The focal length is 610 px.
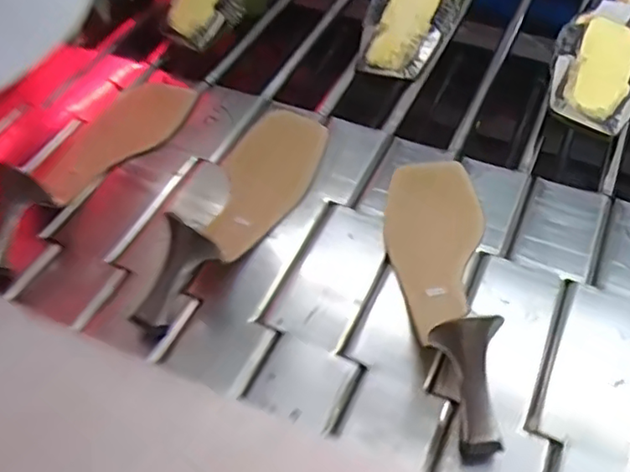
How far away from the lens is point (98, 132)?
1.824 ft

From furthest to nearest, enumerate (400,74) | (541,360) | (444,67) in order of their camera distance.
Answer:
(444,67) > (400,74) > (541,360)

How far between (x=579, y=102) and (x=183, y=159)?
0.338 metres

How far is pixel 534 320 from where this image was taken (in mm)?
431

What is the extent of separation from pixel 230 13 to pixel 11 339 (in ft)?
1.281

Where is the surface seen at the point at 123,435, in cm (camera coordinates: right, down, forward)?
(-10.3, 10.7, 33.0)

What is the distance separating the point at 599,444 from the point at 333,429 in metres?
0.163

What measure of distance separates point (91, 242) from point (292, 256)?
0.162m

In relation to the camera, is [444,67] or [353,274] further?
[444,67]

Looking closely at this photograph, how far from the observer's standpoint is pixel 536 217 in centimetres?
48.8

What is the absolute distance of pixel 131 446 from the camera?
32.6 centimetres

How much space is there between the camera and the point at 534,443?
0.378 metres

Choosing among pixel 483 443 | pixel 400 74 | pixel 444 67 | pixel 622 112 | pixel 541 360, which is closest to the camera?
pixel 483 443

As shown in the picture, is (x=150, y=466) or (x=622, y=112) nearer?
(x=150, y=466)

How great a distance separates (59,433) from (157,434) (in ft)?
0.169

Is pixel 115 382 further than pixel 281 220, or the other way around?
pixel 281 220

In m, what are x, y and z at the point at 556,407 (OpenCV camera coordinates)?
(0.154, 0.109, 0.392)

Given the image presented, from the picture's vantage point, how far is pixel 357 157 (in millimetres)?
534

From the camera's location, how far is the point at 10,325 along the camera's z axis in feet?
1.207

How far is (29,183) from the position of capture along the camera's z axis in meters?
0.462

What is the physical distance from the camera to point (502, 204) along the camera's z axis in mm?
497

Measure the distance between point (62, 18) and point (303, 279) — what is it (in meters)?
0.305

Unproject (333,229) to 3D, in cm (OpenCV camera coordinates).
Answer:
(1.5, -0.5, 48.7)
